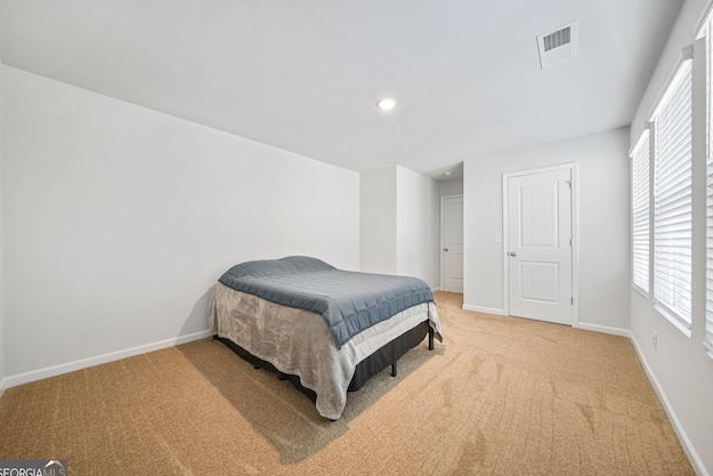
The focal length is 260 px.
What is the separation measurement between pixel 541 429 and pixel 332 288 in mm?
1638

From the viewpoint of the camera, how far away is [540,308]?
3590 mm

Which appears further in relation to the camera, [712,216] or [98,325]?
[98,325]

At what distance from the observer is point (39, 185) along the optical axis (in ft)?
7.11

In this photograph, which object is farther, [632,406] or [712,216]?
[632,406]

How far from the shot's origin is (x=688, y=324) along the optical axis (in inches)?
54.7

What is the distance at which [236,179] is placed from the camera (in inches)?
132

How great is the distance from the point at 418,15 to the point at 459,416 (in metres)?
2.46

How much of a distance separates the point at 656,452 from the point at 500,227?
9.54ft

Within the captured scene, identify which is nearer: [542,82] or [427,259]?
[542,82]

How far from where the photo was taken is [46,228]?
2.19 metres

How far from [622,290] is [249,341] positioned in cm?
414

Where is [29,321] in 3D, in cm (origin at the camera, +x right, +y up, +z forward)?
(-259, -66, 212)

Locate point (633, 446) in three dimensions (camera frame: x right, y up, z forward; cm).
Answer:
(151, -113, 141)

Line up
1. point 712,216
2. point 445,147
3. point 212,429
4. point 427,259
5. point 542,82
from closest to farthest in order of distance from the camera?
point 712,216 < point 212,429 < point 542,82 < point 445,147 < point 427,259

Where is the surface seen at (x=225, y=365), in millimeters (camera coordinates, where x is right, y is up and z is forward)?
(-1181, -1153, 2392)

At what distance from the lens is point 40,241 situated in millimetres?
2166

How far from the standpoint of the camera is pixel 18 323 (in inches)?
81.8

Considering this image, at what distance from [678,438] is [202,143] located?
14.7 feet

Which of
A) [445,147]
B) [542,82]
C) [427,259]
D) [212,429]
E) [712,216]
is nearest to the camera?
[712,216]

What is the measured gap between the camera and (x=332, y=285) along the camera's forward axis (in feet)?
7.80

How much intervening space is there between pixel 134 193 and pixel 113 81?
951mm

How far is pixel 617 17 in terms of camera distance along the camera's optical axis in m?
1.58
